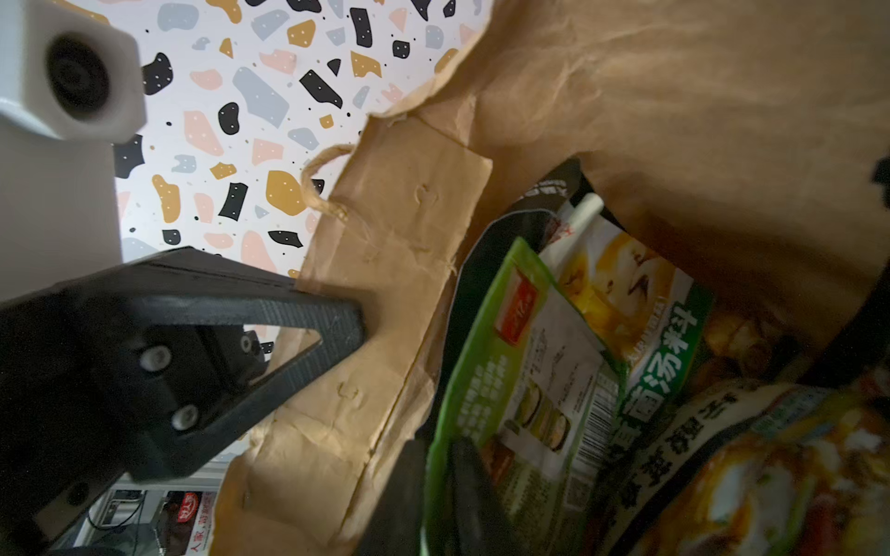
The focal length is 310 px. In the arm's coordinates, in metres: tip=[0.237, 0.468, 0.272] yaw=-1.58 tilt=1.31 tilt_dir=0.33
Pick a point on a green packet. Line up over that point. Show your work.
Green packet: pixel (520, 385)
Going straight down, the gripper lands at: (519, 469)
Error right in the image ≈ 0.017 m
Error up in the image ≈ 0.020 m
Image right, in the arm's axes = (cos(yaw), sin(yaw)) = (cos(-1.58), sin(-1.58)) = (-0.009, -1.000)
Image up, in the arm's axes = (-sin(yaw), cos(yaw)) = (1.000, -0.009)
Move = error right × image right + error up × image up = 0.017 × (-0.009, -1.000) + 0.020 × (1.000, -0.009) = (0.020, -0.017) m
Goal = tip + move = (0.237, 0.468) + (0.020, -0.017) = (0.257, 0.451) m
Length of the move = √(0.020² + (-0.017)²) = 0.026 m
Lined up before the move (within 0.02 m)? 0.026 ≥ 0.02, so no
